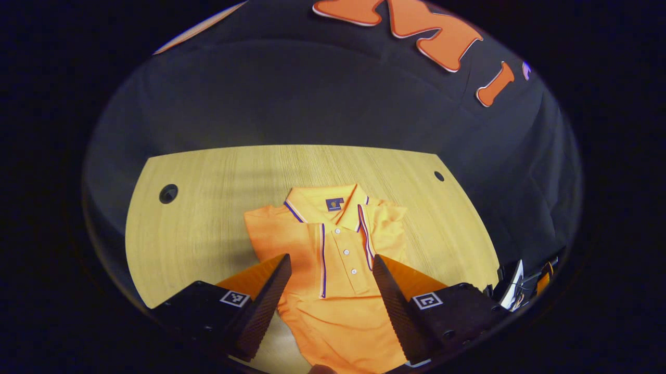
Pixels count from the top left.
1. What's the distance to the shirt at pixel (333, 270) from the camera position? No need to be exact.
around 273 millimeters
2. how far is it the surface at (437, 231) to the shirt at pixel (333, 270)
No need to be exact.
around 321 millimeters
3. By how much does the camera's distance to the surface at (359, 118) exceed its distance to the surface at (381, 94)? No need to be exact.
around 66 millimeters
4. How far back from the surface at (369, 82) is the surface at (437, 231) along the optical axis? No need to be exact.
around 96 millimeters
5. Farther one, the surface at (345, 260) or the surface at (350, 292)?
the surface at (345, 260)
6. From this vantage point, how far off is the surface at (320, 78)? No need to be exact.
around 269 millimeters
